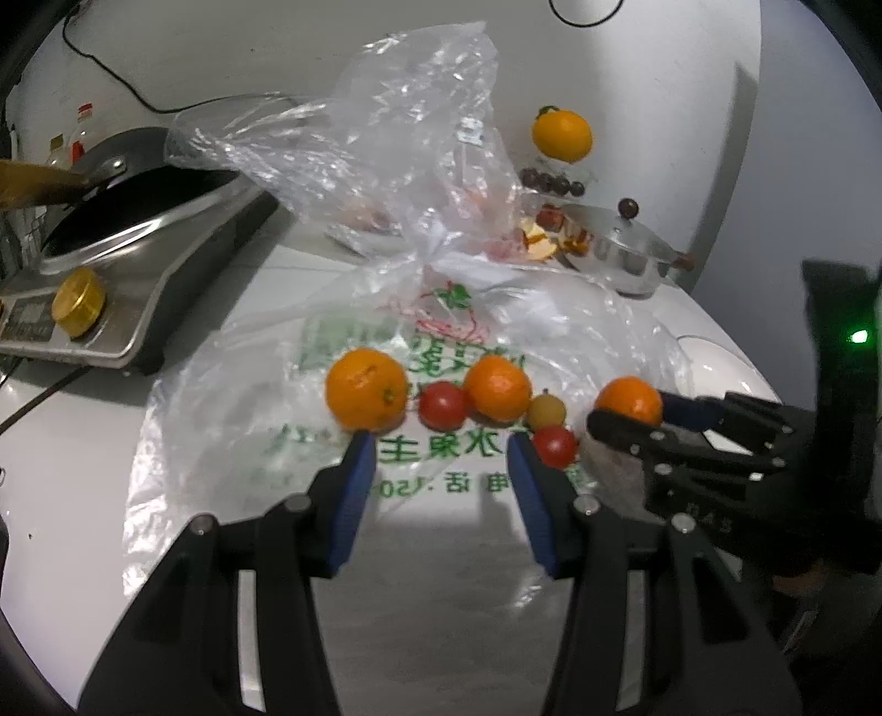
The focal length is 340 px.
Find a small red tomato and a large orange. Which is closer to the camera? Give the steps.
Small red tomato: at (442, 401), depth: about 18.2 cm
Large orange: at (365, 386), depth: about 16.0 cm
Comparison: 16.0 < 18.2
Closer to the camera: large orange
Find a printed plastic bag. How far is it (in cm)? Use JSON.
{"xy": [442, 615], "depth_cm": 11.4}
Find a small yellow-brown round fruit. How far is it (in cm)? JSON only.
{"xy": [546, 411], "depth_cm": 18.7}
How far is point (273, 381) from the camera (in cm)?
19.0
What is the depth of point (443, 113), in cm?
25.1
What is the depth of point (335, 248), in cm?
35.3
